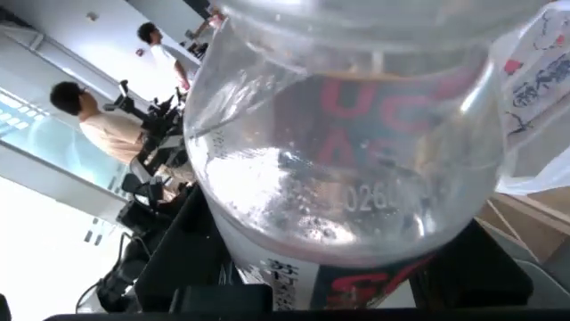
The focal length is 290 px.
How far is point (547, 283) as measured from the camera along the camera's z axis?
757 millimetres

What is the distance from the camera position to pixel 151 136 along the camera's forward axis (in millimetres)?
2017
